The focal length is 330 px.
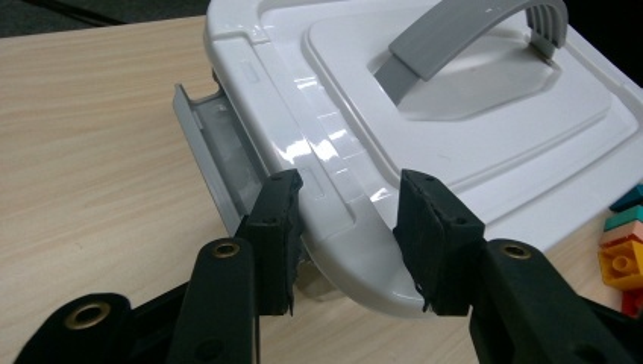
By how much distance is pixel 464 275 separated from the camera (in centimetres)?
7.4

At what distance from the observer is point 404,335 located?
22.3cm

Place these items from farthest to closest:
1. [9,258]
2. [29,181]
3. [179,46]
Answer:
1. [179,46]
2. [29,181]
3. [9,258]

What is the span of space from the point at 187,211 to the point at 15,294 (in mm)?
99

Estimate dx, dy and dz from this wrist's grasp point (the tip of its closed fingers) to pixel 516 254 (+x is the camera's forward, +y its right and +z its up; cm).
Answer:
(-4.4, 3.2, -0.8)

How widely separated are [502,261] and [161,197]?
0.738ft

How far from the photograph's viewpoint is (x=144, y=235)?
217 millimetres

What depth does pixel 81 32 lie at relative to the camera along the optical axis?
295 millimetres

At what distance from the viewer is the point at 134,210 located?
8.82 inches

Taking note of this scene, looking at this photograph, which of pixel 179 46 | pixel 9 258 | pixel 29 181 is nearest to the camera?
pixel 9 258

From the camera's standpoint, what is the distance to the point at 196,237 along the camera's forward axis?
22.5cm

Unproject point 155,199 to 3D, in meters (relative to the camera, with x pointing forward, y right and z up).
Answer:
(0.232, -0.117, -0.012)

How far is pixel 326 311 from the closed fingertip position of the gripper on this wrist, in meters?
0.132

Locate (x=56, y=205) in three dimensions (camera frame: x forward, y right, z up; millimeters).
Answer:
(213, -173, -15)

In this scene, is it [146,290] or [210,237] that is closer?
[146,290]

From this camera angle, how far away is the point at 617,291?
0.941 feet

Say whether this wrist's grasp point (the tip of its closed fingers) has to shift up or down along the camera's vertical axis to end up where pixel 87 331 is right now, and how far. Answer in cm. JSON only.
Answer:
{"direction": "down", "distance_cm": 1.7}

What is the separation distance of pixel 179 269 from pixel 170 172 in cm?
7.5

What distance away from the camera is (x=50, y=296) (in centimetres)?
18.3

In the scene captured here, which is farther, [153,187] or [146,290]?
[153,187]

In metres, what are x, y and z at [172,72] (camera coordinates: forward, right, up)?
(0.296, -0.135, 0.100)

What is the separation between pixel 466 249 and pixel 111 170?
246 millimetres

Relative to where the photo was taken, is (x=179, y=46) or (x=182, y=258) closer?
(x=182, y=258)

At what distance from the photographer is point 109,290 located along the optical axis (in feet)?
0.642

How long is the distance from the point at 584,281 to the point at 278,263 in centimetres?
32.5

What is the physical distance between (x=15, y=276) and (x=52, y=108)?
132 millimetres

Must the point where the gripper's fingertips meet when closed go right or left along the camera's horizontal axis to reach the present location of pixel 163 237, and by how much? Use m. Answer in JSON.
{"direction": "left", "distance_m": 0.116}
